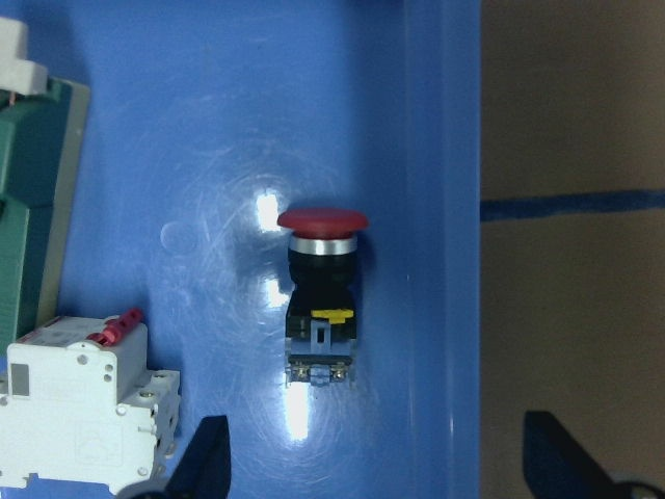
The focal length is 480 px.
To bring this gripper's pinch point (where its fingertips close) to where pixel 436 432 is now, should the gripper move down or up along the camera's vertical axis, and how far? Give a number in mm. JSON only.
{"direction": "down", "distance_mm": 28}

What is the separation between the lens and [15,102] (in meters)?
0.182

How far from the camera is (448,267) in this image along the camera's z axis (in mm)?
203

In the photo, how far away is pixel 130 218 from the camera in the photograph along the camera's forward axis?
225 millimetres

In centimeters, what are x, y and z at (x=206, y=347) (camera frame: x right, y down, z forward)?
(-6.3, 4.7, 23.7)

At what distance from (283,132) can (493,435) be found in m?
0.185

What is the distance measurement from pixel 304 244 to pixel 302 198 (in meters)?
0.034

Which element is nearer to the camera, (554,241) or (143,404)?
(143,404)

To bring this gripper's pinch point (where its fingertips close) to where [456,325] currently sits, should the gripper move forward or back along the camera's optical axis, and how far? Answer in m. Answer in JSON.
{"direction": "forward", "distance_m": 0.046}

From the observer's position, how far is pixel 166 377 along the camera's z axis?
0.229 m

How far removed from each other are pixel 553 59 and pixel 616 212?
78 mm

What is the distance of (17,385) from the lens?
0.655 ft

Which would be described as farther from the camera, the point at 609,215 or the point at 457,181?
the point at 609,215

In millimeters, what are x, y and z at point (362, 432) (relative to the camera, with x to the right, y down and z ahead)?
(14, 93, 246)

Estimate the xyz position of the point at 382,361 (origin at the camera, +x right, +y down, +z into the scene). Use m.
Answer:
(0.024, 0.054, 0.239)

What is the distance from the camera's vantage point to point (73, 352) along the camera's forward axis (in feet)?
0.656

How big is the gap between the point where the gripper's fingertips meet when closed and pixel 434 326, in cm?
6.9

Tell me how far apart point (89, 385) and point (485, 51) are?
0.224 meters

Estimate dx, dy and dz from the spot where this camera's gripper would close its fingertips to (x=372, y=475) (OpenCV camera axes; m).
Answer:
(0.007, 0.059, 0.090)

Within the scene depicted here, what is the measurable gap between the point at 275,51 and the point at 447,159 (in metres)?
0.089

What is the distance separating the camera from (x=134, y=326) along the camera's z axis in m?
0.226

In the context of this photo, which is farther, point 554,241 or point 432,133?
point 554,241

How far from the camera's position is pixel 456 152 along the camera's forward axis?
0.193m

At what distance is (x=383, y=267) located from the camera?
23.0cm
